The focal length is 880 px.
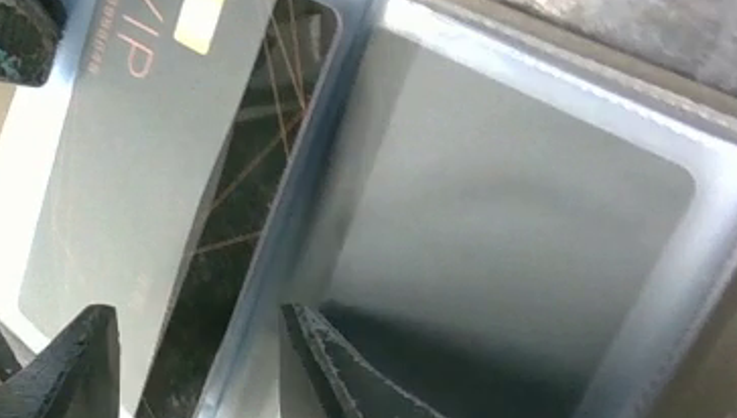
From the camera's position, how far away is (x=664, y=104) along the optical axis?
0.12m

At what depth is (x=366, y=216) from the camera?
14.0cm

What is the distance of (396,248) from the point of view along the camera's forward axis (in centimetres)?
13.8

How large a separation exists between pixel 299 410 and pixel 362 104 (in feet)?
0.16

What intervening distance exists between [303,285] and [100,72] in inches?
2.23

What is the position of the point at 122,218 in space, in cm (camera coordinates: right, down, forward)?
(-4.7, 0.2, 16.1)

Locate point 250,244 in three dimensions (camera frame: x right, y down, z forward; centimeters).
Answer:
(-2.0, 0.6, 14.8)

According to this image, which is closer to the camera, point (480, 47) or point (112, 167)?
point (480, 47)

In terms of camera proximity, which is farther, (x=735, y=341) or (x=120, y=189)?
(x=120, y=189)

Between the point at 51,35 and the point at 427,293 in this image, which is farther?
the point at 51,35

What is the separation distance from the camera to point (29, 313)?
0.18 m

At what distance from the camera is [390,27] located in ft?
0.45

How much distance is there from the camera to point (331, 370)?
10.9 centimetres

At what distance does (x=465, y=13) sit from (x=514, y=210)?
0.101 feet

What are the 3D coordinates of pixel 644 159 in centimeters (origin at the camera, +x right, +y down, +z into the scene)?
(3.5, -0.6, 12.1)

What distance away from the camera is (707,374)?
128 mm

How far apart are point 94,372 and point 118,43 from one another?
0.231 feet

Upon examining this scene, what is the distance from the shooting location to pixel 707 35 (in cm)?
12.3

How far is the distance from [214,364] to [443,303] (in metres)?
0.05

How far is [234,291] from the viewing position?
5.95 inches
